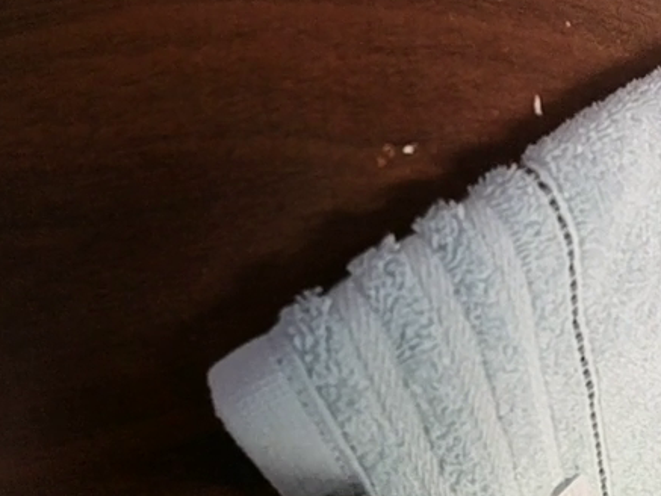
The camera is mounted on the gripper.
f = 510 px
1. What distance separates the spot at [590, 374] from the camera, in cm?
10.8cm
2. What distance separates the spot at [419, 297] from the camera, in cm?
8.8cm
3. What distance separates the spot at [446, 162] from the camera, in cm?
9.6cm
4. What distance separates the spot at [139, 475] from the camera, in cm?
8.3cm
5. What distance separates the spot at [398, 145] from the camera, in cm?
9.2cm
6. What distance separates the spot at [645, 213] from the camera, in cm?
11.0cm
